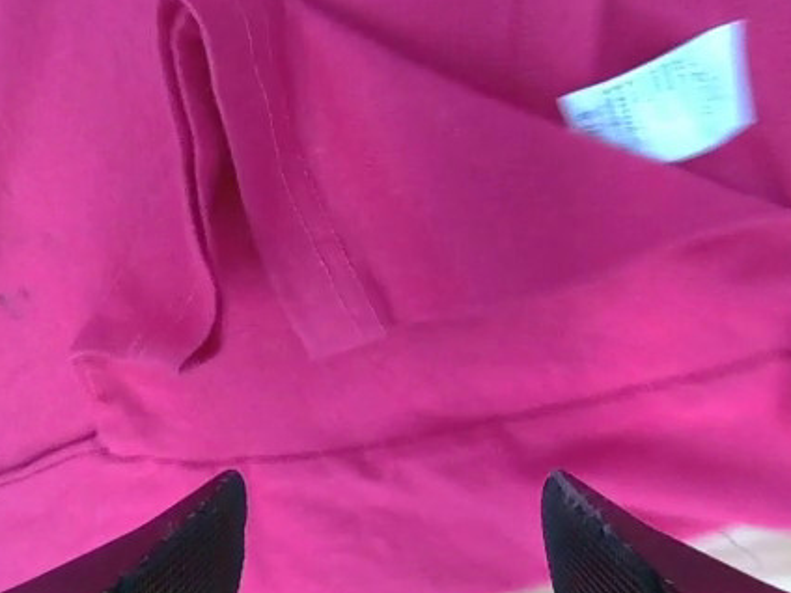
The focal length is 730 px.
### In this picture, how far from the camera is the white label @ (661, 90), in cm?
The white label @ (661, 90) lies at roughly 16.6 cm from the camera.

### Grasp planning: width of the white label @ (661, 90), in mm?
To fit around the white label @ (661, 90), the fingers should spread 25 mm.

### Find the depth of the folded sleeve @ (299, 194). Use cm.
The camera sees the folded sleeve @ (299, 194) at a depth of 19.2 cm.

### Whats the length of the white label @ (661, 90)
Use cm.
A ruler laid along the white label @ (661, 90) would read about 3.6 cm.

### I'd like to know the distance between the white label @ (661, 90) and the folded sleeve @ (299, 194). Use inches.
A string stretched from the white label @ (661, 90) to the folded sleeve @ (299, 194) would measure 3.6 in.

